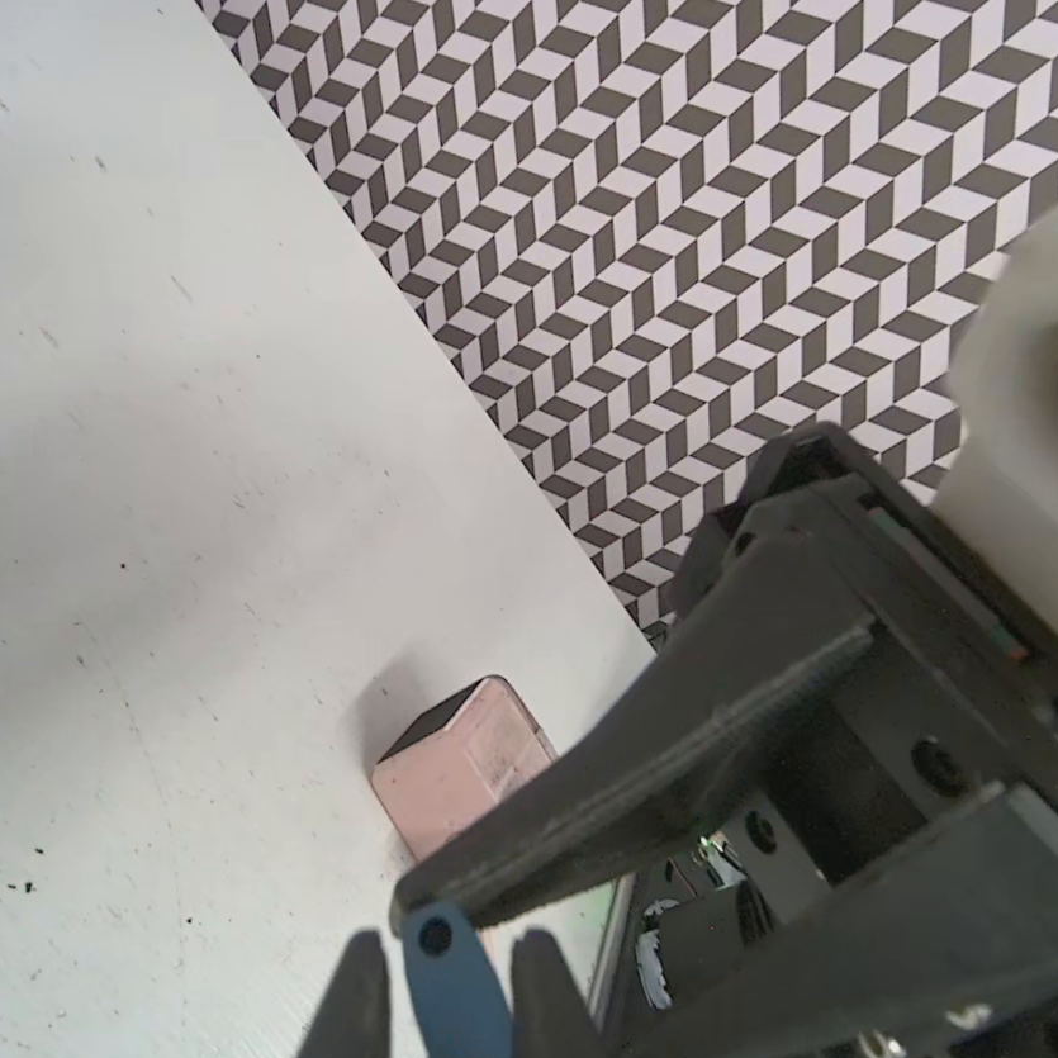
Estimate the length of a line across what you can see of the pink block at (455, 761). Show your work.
Actual span ≈ 7.5 cm
Opposite edges: (387, 813), (526, 708)
Apparent span = √((526 - 387)² + (813 - 708)²) = 174 px
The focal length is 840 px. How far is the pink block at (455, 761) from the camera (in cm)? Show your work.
Distance from the camera = focal length × actual span / apparent span = 840 × 7.5 / 174 = 36.2 cm
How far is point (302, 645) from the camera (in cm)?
38.5
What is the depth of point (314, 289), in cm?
54.9
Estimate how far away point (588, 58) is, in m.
0.60
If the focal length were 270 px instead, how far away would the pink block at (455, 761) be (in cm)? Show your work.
Distance from the camera = focal length × actual span / apparent span = 270 × 7.5 / 174 = 11.6 cm
